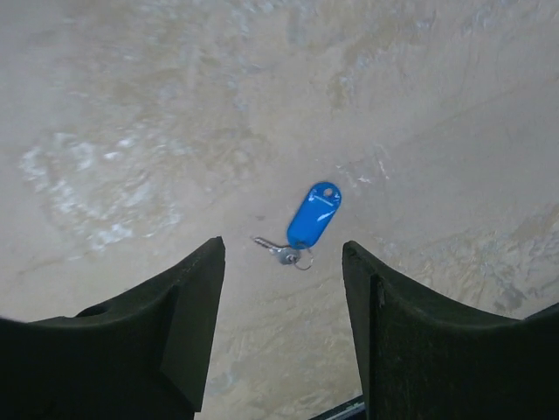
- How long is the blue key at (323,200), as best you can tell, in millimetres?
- about 49 millimetres
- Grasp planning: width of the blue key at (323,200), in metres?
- about 0.021 metres
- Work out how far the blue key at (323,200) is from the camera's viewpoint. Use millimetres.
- about 216 millimetres
